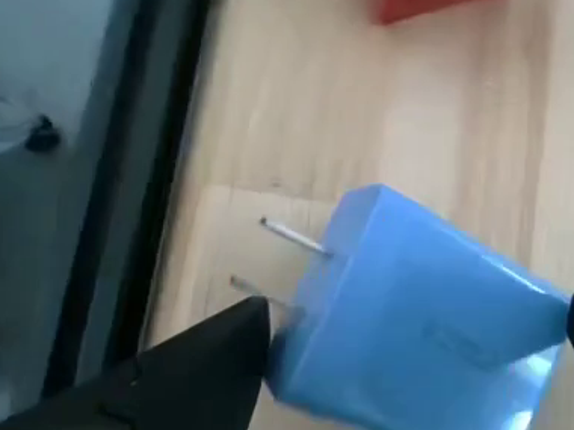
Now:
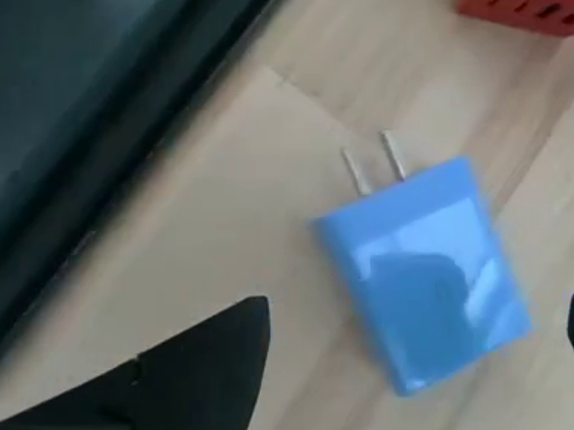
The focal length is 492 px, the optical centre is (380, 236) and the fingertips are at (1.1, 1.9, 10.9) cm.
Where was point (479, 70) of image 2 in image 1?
[436, 68]
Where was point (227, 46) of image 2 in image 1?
[160, 182]
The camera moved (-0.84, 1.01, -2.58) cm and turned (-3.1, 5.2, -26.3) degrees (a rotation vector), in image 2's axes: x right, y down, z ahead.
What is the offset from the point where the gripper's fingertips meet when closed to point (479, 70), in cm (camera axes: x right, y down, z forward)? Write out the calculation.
Same point in image 1: (436, 68)
Lens distortion: small
Corrected for the turn = (436, 68) rotated by (3.1, -5.2, 26.3) degrees = (468, 74)
Shift in x = 468 - 479 = -11 px
Pixels from centre = 468 - 380 = 88 px
Depth = (focal length × move right - pixels from centre × move ahead) / shift = (492 × (-0.84) - 88 × (-2.58)) / (-11) = (-413.28 - (-227.04)) / (-11) = -186.24 / (-11) = 16.9 cm
Right of the camera = (x - centre x) × depth / focal length = (479 - 380) × 16.9 / 492 = 3.4 cm
Down from the camera = (y - centre y) × depth / focal length = (70 - 236) × 16.9 / 492 = -5.7 cm
From the fingertips = (right, down, depth) - fingertips = (3.4, -5.7, 16.9) - (1.1, 1.9, 10.9) = (2.3, -7.6, 6.0) cm
If I closed now, would that point be between the fingertips? no
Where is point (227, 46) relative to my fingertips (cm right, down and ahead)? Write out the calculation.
Same point in image 1: (160, 182)
Lens distortion: small
Corrected for the turn = (160, 182) rotated by (3.1, -5.2, 26.3) degrees = (159, 45)
Shift in x = 159 - 227 = -68 px
Pixels from centre = 159 - 380 = -221 px
Depth = (focal length × move right - pixels from centre × move ahead) / shift = (492 × (-0.84) - (-221) × (-2.58)) / (-68) = (-413.28 - 570.18) / (-68) = -983.46 / (-68) = 14.5 cm
Right of the camera = (x - centre x) × depth / focal length = (227 - 380) × 14.5 / 492 = -4.5 cm
Down from the camera = (y - centre y) × depth / focal length = (46 - 236) × 14.5 / 492 = -5.6 cm
From the fingertips = (right, down, depth) - fingertips = (-4.5, -5.6, 14.5) - (1.1, 1.9, 10.9) = (-5.6, -7.5, 3.6) cm
If I closed now, would that point be between the fingertips? no
